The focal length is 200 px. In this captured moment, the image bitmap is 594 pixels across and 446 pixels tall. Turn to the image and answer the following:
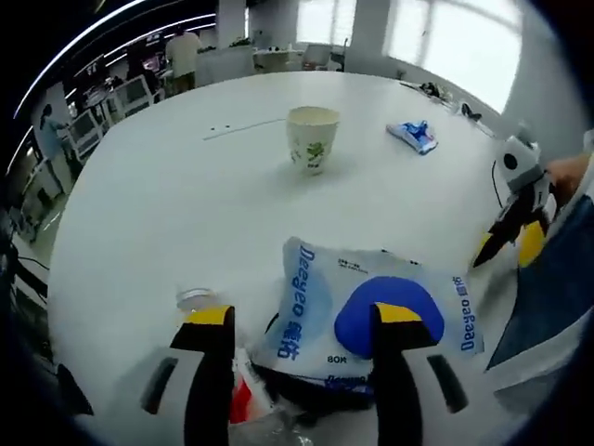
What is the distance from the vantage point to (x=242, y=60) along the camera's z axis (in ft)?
3.409

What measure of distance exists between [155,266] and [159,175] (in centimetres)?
17.9

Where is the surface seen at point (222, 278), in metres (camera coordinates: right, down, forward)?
(-0.079, 0.056, 0.174)

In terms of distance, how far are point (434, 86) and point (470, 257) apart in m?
1.492

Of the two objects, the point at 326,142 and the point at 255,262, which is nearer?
the point at 255,262

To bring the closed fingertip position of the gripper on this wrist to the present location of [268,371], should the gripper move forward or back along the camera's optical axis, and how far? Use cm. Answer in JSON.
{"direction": "back", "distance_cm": 2.2}

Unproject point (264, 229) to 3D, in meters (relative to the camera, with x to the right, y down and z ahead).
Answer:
(-0.042, 0.009, 0.212)

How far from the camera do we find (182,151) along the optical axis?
0.305 metres

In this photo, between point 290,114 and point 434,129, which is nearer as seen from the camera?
point 290,114

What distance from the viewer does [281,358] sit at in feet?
0.344

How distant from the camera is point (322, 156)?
0.247 m

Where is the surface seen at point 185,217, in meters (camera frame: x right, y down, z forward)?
(-0.148, -0.004, 0.214)

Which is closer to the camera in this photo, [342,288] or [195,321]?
[195,321]

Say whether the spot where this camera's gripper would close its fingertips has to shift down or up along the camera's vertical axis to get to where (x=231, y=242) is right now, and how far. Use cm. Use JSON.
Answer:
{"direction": "up", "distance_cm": 2.7}

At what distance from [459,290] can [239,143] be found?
1.283 ft

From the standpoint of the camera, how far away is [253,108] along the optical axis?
0.427 meters

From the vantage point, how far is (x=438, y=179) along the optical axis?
0.979ft

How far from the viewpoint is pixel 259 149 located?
30.7 cm

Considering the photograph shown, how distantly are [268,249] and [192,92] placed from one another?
2.711ft

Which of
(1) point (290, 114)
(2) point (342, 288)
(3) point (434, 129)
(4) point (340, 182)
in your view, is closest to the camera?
(2) point (342, 288)

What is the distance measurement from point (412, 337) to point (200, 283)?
18.1 centimetres

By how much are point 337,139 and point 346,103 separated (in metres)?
0.249

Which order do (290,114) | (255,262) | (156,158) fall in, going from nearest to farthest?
(255,262) < (290,114) < (156,158)

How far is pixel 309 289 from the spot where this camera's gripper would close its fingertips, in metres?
0.020

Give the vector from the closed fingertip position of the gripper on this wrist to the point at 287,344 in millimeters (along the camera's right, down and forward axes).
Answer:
(-8, 32, -12)

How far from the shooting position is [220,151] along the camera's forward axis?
0.301 m

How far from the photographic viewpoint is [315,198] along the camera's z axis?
24.4 centimetres
